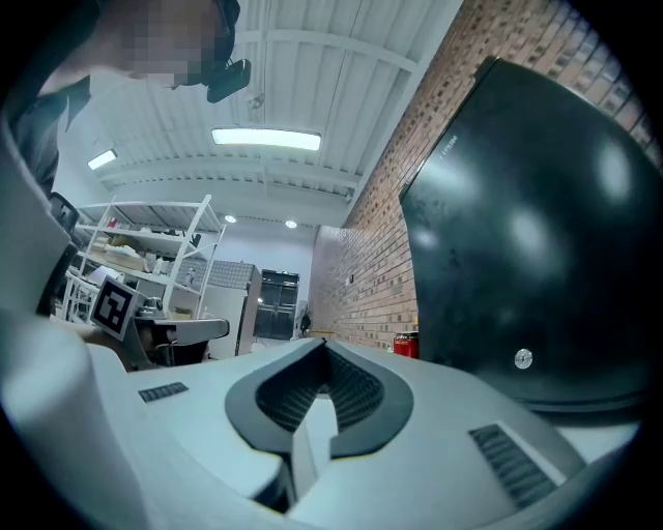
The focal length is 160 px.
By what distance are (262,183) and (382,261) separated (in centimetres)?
223.6

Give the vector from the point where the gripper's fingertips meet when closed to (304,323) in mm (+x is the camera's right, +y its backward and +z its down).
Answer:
(-729, -4346, 1747)

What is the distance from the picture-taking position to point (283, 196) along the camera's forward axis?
227.4 cm

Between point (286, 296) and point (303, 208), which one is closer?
point (303, 208)

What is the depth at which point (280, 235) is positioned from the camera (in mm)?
5566

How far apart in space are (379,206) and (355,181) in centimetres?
96.8

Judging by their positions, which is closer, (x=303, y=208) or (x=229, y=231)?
(x=303, y=208)

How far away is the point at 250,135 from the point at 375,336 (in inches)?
86.40

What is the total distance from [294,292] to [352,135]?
544.7 cm

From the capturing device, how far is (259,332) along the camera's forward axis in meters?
5.33

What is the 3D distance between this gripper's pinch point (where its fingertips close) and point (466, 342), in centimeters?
21.4

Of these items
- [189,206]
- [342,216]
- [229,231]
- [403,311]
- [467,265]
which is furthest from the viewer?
[229,231]

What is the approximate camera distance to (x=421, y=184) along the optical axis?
30.2 cm

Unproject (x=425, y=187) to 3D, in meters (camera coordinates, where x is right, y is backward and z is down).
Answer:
(0.208, -0.288, -0.162)

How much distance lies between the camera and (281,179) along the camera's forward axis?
2243 mm

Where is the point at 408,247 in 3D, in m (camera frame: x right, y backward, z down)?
(0.488, -0.896, -0.093)

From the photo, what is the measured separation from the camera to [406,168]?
3.161 ft

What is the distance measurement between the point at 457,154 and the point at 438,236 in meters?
0.15

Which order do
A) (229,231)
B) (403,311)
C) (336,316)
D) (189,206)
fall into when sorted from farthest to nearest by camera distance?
(229,231)
(336,316)
(189,206)
(403,311)

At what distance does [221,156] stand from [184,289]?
191.5 cm

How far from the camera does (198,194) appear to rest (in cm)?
205.8

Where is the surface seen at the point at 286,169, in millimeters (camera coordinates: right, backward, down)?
(-581, -1926, -1289)

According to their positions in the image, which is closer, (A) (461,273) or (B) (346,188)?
(A) (461,273)

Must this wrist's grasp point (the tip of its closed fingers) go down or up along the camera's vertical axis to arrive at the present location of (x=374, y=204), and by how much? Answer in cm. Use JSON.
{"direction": "up", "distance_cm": 62.8}

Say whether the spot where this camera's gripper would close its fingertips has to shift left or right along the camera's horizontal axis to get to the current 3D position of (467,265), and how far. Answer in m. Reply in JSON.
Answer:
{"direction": "right", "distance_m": 0.207}

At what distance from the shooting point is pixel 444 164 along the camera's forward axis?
8.76 inches

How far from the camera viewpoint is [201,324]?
15.4 centimetres
